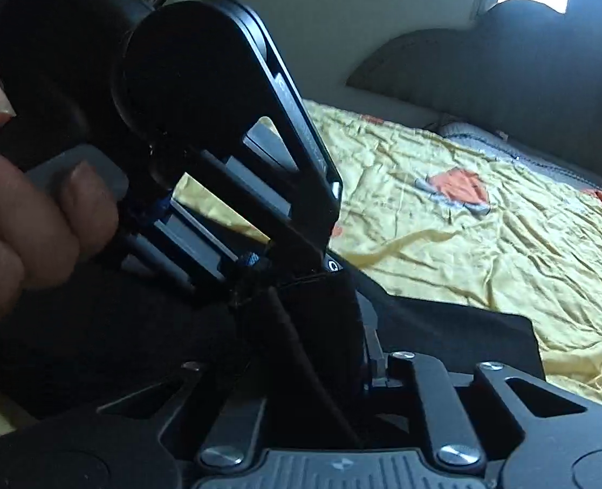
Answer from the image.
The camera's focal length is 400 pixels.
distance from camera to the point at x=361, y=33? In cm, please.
The camera depth at the point at x=361, y=33 is 138.9 centimetres.

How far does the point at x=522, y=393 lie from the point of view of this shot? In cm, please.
The distance from the camera to the point at x=522, y=393 is 7.5 centimetres.

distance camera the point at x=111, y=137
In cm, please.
In this image, the depth of the point at x=111, y=137 is roughly 12.5 centimetres.

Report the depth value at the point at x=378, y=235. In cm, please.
The picture puts the point at x=378, y=235 at a depth of 35.3 centimetres.

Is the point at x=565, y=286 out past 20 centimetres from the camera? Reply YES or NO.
YES

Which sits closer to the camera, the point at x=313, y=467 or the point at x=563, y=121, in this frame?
Comparing the point at x=313, y=467 with the point at x=563, y=121, the nearer to the camera is the point at x=313, y=467.

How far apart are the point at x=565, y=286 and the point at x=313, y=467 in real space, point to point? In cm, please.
Between the point at x=565, y=286 and the point at x=313, y=467, the distance is 37.1 centimetres.

